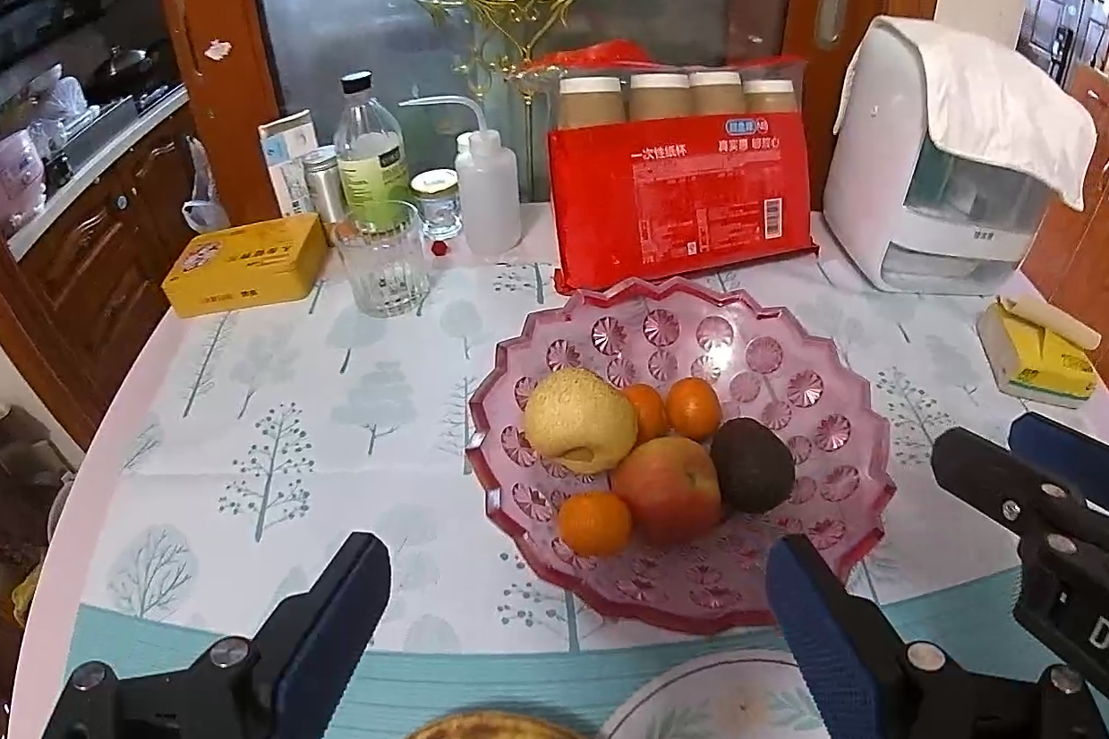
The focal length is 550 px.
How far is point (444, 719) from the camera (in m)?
0.257
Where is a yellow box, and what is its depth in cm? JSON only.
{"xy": [263, 263], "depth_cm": 50.0}
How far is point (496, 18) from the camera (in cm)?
50.1
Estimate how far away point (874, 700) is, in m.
0.064
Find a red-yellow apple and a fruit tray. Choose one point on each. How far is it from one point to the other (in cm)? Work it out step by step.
Red-yellow apple: at (666, 481), depth ≈ 31.9 cm
Fruit tray: at (780, 376), depth ≈ 40.6 cm
Gap in the image plane ≈ 12.5 cm
Depth gap = 40.6 − 31.9 = 8.7 cm
Straight-line distance = √(gap in the image plane² + depth gap²) = √(12.5² + 8.7²) = 15.2 cm
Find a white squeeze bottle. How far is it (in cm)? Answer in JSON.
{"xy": [487, 170], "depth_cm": 50.9}
